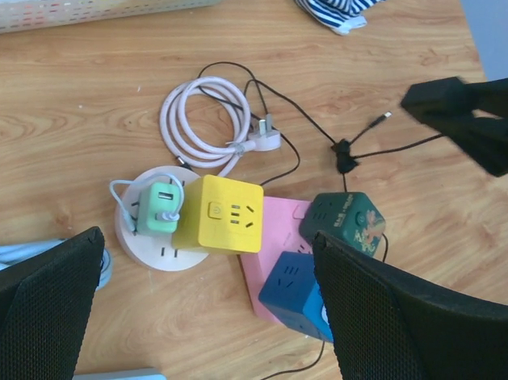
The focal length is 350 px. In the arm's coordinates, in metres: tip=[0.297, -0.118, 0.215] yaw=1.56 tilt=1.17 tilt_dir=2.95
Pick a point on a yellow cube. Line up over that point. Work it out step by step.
Yellow cube: pixel (221, 215)
Going straight down, the gripper lands at: (126, 258)
Error right in the image ≈ 0.061 m
Error up in the image ≈ 0.033 m
Image right, in the arm's axes = (cos(yaw), sin(yaw)) = (cos(1.56), sin(1.56)) = (0.011, 1.000)
Image up, in the arm's axes = (-sin(yaw), cos(yaw)) = (-1.000, 0.011)
Move = error right × image right + error up × image up = 0.061 × (0.011, 1.000) + 0.033 × (-1.000, 0.011) = (-0.032, 0.061) m
New position = tip + move = (0.297, -0.118) + (-0.032, 0.061) = (0.265, -0.057) m
Length of the move = √((-0.032)² + 0.061²) = 0.069 m
Lined up before moving (within 0.02 m)? 0.069 ≥ 0.02, so no
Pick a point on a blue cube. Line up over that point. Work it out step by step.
Blue cube: pixel (290, 297)
Going straight down, the gripper lands at: (126, 258)
Error right in the image ≈ 0.135 m
Error up in the image ≈ -0.032 m
Image right, in the arm's axes = (cos(yaw), sin(yaw)) = (cos(1.56), sin(1.56)) = (0.011, 1.000)
Image up, in the arm's axes = (-sin(yaw), cos(yaw)) = (-1.000, 0.011)
Move = error right × image right + error up × image up = 0.135 × (0.011, 1.000) + (-0.032) × (-1.000, 0.011) = (0.033, 0.135) m
New position = tip + move = (0.297, -0.118) + (0.033, 0.135) = (0.330, 0.017) m
Length of the move = √(0.033² + 0.135²) = 0.139 m
Lined up before moving (within 0.02 m)? 0.139 ≥ 0.02, so no
